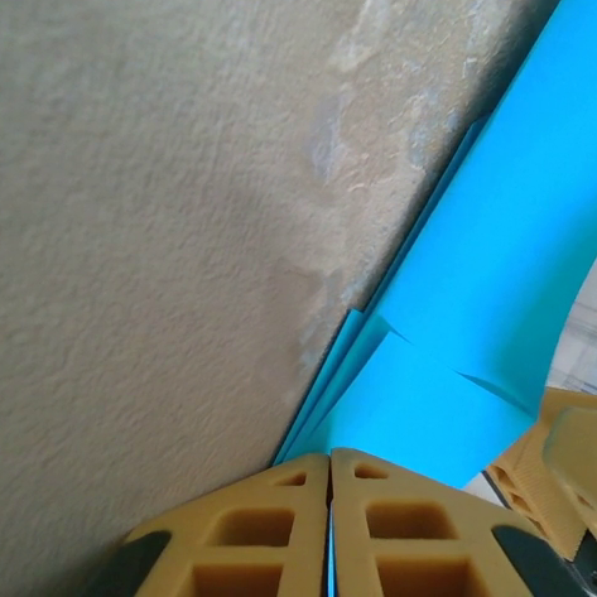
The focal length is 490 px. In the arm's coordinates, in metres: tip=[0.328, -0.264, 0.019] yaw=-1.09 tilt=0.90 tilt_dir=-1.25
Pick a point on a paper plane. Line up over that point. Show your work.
Paper plane: at (529, 244)
Going straight down, the gripper lands at: (308, 458)
Error right in the picture ≈ 0.064 m
Error up in the picture ≈ 0.027 m
Picture right, in the arm's axes = (cos(yaw), sin(yaw)) = (cos(-1.09), sin(-1.09)) = (0.462, -0.887)
Picture up, in the arm's axes = (-sin(yaw), cos(yaw)) = (0.887, 0.462)
Move = error right × picture right + error up × picture up = 0.064 × (0.462, -0.887) + 0.027 × (0.887, 0.462) = (0.054, -0.044) m
Goal = tip + move = (0.328, -0.264) + (0.054, -0.044) = (0.382, -0.308) m
Distance to move = √(0.054² + (-0.044)²) = 0.070 m
Lined up before the move (within 0.02 m)? 0.070 ≥ 0.02, so no
